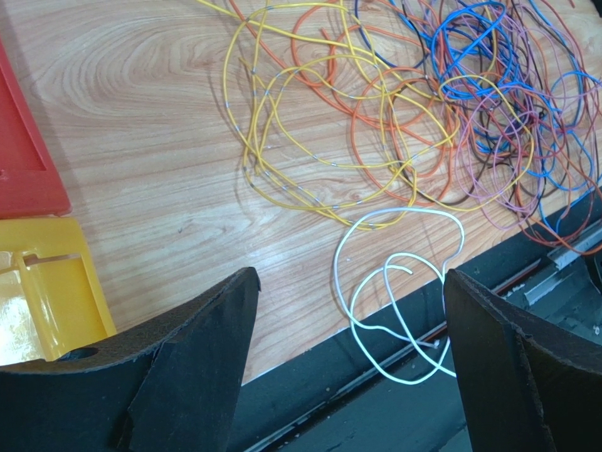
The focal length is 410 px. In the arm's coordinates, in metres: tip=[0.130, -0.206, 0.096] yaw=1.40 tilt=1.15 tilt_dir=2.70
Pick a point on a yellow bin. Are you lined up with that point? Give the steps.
Yellow bin: at (27, 312)
Spot straight below the gripper: (265, 291)
Error right in the image ≈ -0.099 m
Error up in the image ≈ -0.013 m
Image right, in the arm's axes = (cos(yaw), sin(yaw)) = (cos(1.40), sin(1.40)) = (0.170, 0.985)
Image up, in the arm's axes = (-sin(yaw), cos(yaw)) = (-0.985, 0.170)
Move = error right × image right + error up × image up = -0.099 × (0.170, 0.985) + (-0.013) × (-0.985, 0.170) = (-0.004, -0.100) m
Target = tip + move = (0.130, -0.206) + (-0.004, -0.100) = (0.126, -0.306) m
Length of the move = √((-0.004)² + (-0.100)²) = 0.100 m
Lined up (within 0.02 m)? 0.100 ≥ 0.02, so no
